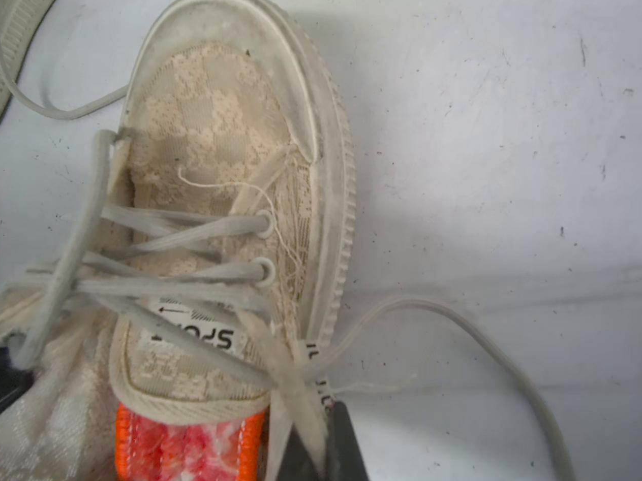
how far r the fingers from the orange-edged red insole at (x=185, y=469)
Measure in inches.
2.6
